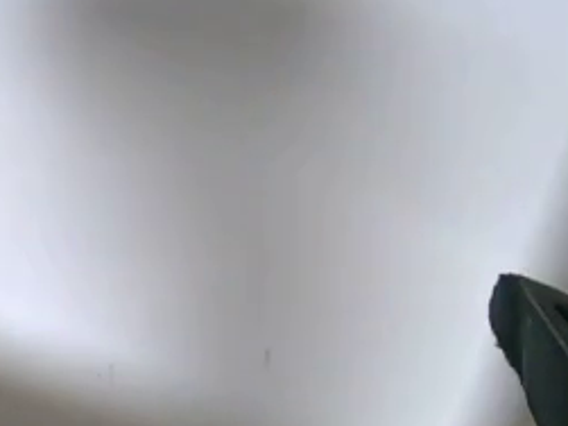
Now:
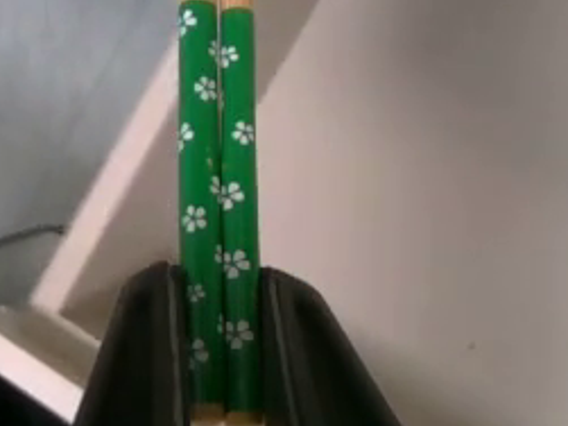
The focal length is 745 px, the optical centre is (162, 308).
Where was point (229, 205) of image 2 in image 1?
moved
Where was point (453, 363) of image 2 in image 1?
[238, 393]
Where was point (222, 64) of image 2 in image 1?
moved
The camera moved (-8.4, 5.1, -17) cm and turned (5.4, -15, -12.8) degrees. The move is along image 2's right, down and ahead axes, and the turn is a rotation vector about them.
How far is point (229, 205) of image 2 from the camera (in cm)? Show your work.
In image 1: it moved, so can't triangulate
Estimated depth ≈ 14.2 cm
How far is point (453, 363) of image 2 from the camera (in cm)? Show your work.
In image 1: (238, 393)
Lens distortion: small
With the camera's turn undone = (238, 393) rotated by (-5.4, 15, 12.8) degrees = (416, 511)
Shift in y = 511 − 363 = 148 px
Pixels from centre = 511 − 308 = 203 px
Depth = (focal length × move down − pixels from centre × move ahead) ÷ shift = (745 × 5.1 − 203 × (-17)) ÷ 148 = (3799.5 − (-3451)) ÷ 148 = 7250.5 ÷ 148 = 49.0 cm
